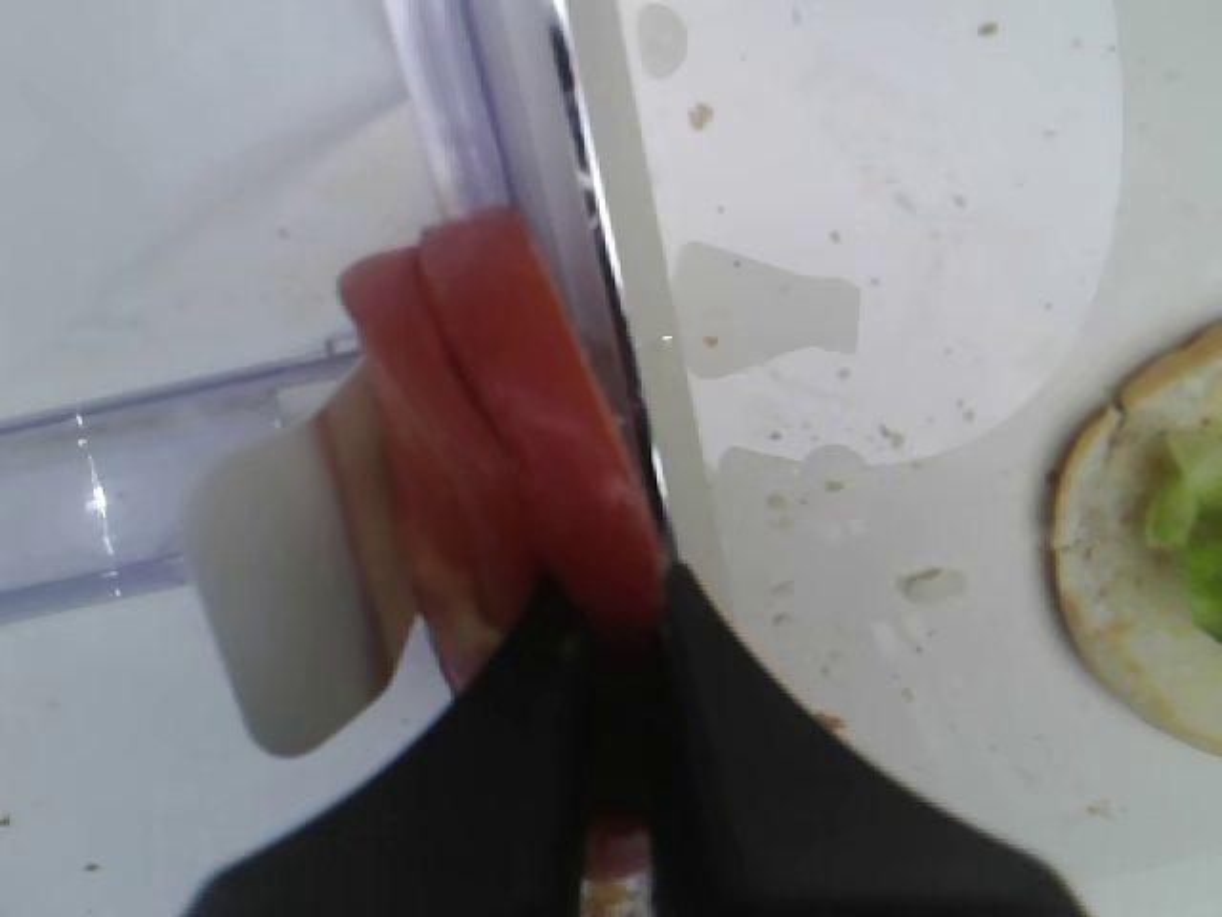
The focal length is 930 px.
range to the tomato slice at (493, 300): 101 millimeters.
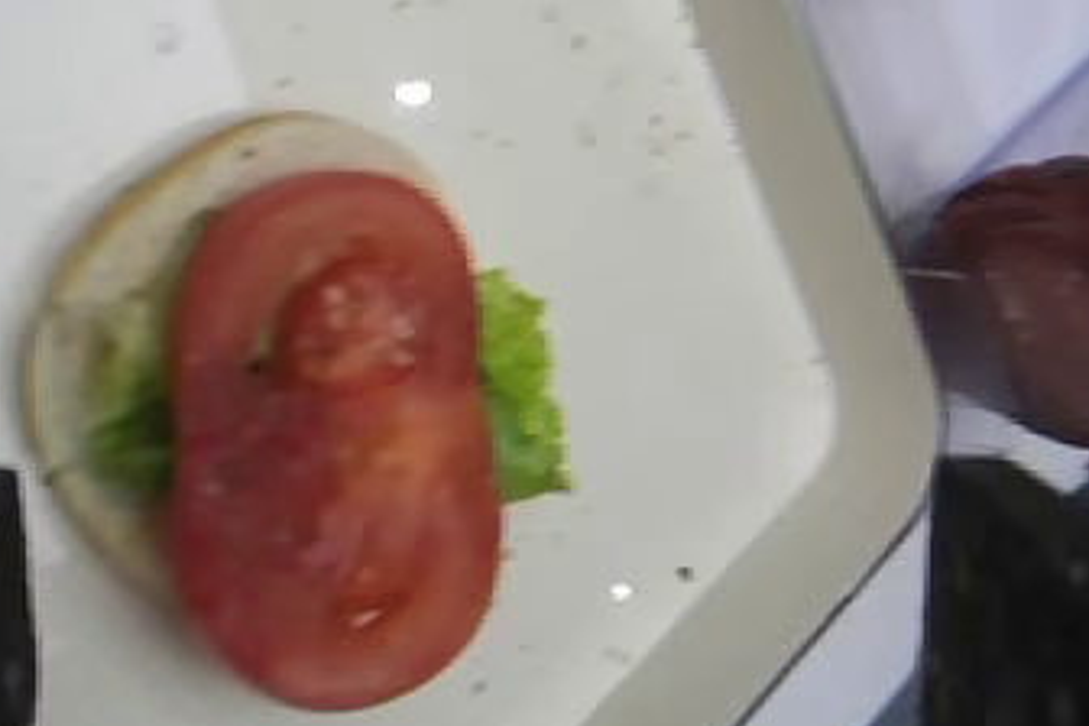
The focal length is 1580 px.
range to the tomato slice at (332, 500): 258 millimeters.
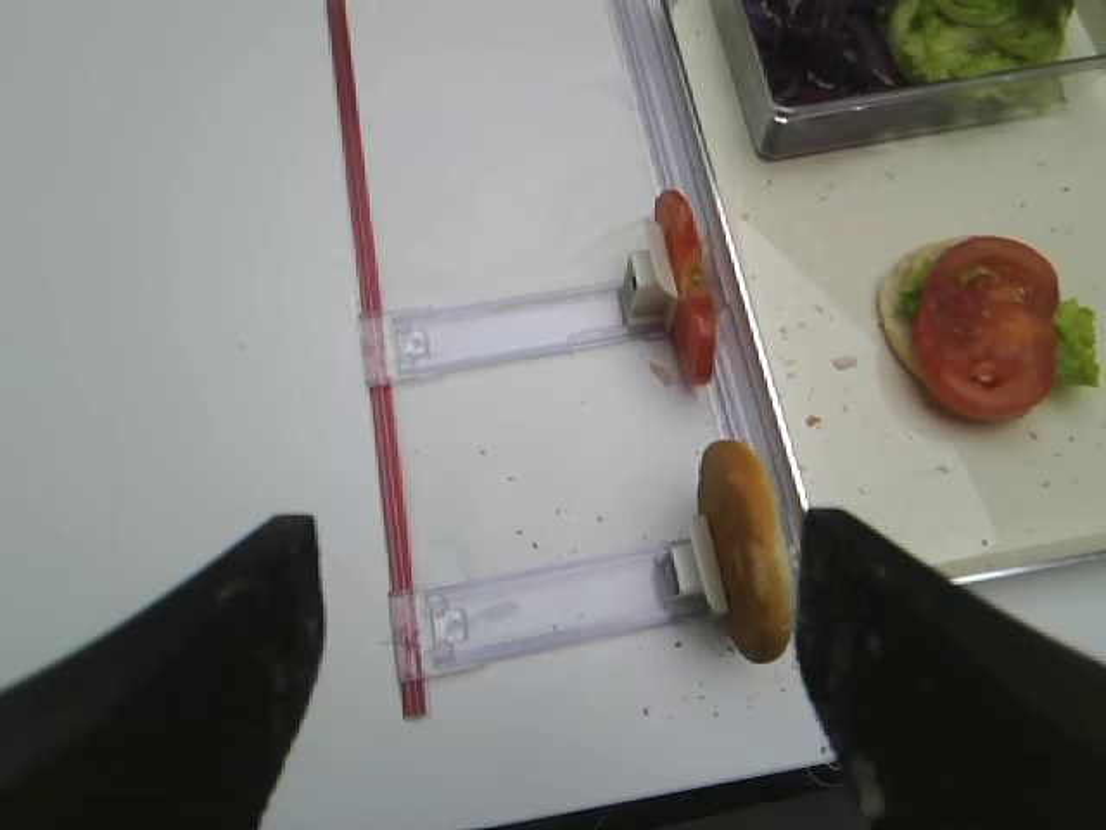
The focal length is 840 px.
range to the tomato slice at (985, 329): 392 millimeters.
